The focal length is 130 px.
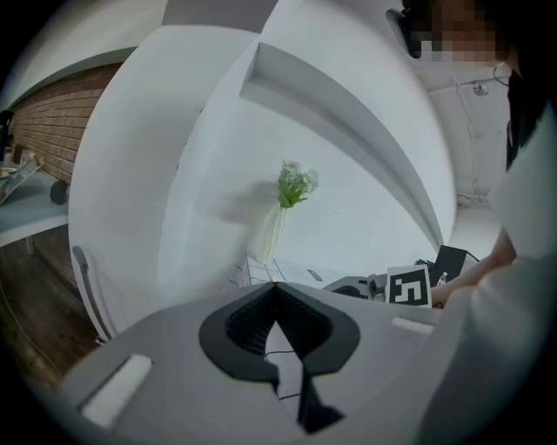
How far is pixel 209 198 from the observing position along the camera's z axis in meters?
0.440

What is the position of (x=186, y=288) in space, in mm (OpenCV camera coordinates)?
(-398, 301, 469)

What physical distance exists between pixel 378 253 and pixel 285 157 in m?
0.861

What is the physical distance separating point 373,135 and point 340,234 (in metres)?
0.542

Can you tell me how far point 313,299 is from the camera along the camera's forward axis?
77mm

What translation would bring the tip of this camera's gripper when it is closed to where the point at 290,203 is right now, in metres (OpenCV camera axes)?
(0.034, -0.110, 0.327)

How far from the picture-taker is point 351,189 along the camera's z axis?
597mm

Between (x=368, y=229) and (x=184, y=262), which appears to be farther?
(x=368, y=229)

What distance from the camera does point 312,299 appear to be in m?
0.076

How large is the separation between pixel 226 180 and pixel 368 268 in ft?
3.237

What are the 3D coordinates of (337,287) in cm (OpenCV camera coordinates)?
(11.2, 12.6, 22.0)

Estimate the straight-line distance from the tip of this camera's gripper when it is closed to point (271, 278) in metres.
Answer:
0.292

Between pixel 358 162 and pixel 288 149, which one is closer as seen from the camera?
pixel 288 149

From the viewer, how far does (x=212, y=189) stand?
0.438m

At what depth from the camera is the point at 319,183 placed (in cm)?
54.7

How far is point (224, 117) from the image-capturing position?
38.7cm

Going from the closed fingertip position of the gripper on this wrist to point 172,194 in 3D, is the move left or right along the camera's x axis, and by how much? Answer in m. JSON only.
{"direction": "left", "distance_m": 0.245}

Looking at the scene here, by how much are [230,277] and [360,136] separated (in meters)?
0.935

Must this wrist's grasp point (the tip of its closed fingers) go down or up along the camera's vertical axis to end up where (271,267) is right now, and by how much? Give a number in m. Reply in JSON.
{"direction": "down", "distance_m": 0.114}

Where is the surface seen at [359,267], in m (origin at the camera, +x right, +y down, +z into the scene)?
(0.515, 0.297, 0.730)

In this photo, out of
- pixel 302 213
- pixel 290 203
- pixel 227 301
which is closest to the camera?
pixel 227 301

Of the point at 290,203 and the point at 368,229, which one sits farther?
the point at 368,229

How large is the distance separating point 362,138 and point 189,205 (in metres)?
0.861

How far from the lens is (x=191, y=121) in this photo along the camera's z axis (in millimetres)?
217

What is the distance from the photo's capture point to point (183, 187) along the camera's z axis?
0.960 ft

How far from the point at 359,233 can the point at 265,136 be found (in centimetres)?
68.3

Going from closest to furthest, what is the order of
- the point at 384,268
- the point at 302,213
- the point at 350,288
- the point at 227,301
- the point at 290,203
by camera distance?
the point at 227,301 → the point at 350,288 → the point at 290,203 → the point at 302,213 → the point at 384,268
